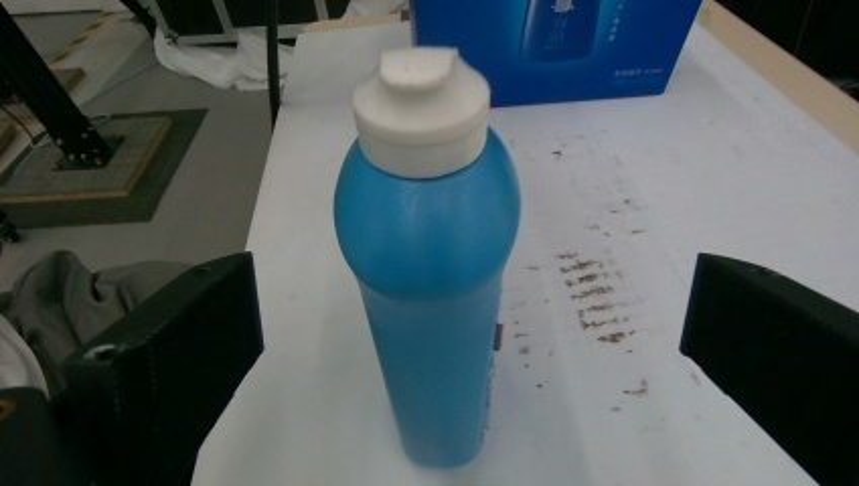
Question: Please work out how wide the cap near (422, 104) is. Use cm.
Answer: 3.0 centimeters wide.

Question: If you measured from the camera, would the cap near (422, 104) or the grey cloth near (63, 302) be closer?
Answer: It's the cap.

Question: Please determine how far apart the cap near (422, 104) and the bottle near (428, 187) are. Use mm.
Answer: It comes to 20 millimeters.

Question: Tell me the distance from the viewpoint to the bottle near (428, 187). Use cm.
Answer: Maybe 10.3 centimeters.

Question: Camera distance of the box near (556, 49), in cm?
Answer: That's 39.3 centimeters.

